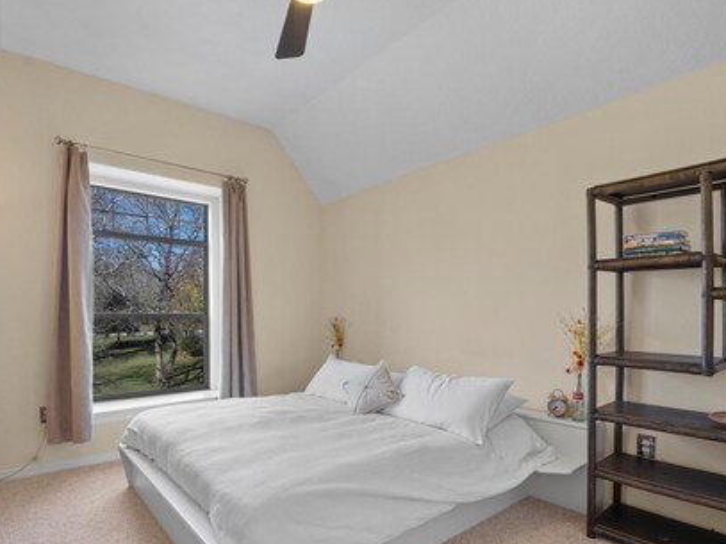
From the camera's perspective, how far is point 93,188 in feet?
11.8

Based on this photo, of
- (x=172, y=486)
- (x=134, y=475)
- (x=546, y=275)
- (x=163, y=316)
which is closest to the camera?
(x=172, y=486)

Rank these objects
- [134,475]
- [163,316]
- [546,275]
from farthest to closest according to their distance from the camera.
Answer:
[163,316], [546,275], [134,475]

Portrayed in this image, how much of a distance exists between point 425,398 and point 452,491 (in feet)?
2.41

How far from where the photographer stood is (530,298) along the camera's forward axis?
130 inches

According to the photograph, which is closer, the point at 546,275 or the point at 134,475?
the point at 134,475

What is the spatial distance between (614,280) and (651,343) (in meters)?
0.40

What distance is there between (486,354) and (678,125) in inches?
69.3

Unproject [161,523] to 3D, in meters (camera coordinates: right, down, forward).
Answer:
(-1.09, 1.36, 2.12)

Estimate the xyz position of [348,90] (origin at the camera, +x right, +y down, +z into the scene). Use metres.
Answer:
(-0.16, -1.45, 3.78)

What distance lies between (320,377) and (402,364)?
32.5 inches

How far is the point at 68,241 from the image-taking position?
3.04 m

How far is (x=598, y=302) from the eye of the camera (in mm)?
3010

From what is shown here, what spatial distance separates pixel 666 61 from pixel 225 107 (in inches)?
123

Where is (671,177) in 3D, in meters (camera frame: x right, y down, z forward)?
(1.43, -0.43, 2.44)

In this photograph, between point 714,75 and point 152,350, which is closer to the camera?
point 714,75

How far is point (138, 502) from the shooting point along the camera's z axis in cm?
249

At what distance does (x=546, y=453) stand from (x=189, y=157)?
359 centimetres

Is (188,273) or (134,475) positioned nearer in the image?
(134,475)

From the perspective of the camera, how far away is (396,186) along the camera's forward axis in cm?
425

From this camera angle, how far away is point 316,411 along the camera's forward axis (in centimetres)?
293

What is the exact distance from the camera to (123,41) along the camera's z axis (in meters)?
3.00

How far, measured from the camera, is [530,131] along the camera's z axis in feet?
11.2
